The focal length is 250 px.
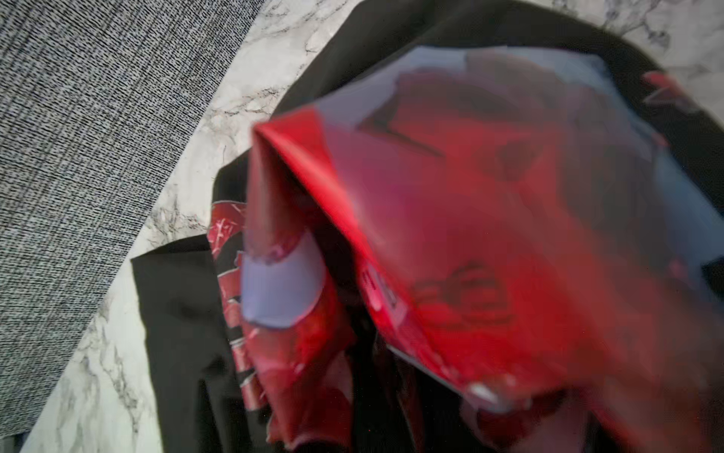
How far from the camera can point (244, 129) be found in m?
0.26

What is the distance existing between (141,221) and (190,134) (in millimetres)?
142

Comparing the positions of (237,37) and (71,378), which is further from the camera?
(237,37)

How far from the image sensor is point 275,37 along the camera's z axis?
28.5cm

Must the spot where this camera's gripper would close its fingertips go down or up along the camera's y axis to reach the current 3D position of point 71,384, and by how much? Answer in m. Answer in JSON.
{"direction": "down", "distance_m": 0.132}

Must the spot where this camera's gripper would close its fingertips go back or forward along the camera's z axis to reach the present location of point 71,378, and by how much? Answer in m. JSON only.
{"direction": "forward", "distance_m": 0.206}

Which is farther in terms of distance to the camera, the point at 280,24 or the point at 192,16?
the point at 192,16

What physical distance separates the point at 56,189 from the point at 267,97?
0.29m

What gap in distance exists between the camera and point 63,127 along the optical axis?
0.956 ft

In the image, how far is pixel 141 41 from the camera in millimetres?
316

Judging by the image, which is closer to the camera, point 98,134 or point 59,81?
point 59,81

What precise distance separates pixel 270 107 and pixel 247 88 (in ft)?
0.20

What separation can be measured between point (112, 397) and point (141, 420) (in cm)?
6.3

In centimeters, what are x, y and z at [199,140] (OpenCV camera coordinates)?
(-18.7, -8.8, 30.8)

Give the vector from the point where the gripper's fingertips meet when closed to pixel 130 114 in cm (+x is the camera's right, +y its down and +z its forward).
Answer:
(-29.0, -17.7, 23.6)

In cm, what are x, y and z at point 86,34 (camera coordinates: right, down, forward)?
(-29.8, -19.2, 28.2)

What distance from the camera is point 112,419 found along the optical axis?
23.4 cm

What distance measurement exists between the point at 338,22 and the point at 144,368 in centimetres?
34.2

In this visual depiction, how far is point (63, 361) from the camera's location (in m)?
0.37

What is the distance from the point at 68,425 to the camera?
0.27m

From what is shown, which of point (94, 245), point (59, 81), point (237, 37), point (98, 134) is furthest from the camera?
point (237, 37)

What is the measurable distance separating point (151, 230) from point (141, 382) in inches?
6.08

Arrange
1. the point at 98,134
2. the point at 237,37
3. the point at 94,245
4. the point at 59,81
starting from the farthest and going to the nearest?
the point at 237,37
the point at 94,245
the point at 98,134
the point at 59,81

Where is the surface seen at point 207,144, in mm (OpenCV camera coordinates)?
(-170, -81, 295)

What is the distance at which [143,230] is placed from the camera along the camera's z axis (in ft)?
1.03

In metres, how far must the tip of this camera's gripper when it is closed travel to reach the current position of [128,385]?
0.27

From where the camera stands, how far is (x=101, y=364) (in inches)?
10.77
